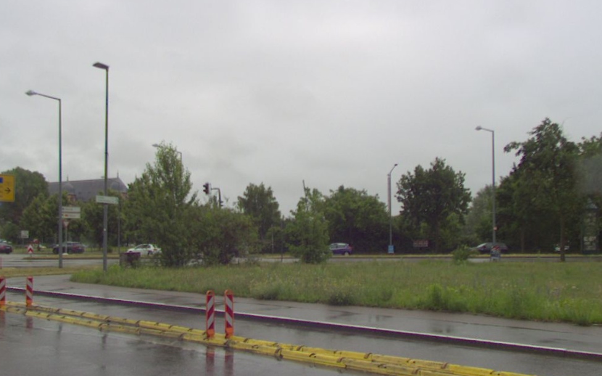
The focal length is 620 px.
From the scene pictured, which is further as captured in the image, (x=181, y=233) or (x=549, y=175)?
(x=549, y=175)

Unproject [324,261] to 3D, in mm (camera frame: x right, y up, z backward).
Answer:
(1264, -4094, -35554)

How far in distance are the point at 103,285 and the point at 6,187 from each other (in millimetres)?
7698

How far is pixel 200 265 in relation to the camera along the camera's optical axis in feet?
100.0

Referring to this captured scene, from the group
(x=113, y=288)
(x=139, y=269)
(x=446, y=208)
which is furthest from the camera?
(x=446, y=208)

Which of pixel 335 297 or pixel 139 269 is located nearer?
pixel 335 297

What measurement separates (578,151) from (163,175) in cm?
3205

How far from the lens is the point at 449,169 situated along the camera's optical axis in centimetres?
7053

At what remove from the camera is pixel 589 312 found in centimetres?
1091

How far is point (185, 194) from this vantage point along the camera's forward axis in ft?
98.2

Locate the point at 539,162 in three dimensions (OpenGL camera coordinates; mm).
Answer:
(17196, 1703, -47007)

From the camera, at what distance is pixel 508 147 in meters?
49.7

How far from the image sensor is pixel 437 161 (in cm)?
7251

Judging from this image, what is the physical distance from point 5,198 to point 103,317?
14230mm

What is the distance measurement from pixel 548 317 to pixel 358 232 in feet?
221

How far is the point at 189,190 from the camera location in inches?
1205

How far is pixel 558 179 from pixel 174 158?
95.6ft

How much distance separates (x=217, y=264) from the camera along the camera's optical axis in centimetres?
2929

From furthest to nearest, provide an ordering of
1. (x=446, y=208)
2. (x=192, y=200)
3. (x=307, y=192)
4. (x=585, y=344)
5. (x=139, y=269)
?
(x=307, y=192) → (x=446, y=208) → (x=192, y=200) → (x=139, y=269) → (x=585, y=344)

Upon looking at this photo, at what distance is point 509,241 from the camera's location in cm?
8137

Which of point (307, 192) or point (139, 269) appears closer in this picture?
point (139, 269)

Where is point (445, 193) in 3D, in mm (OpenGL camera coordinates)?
(15820, -744, -70086)

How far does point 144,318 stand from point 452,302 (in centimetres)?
632
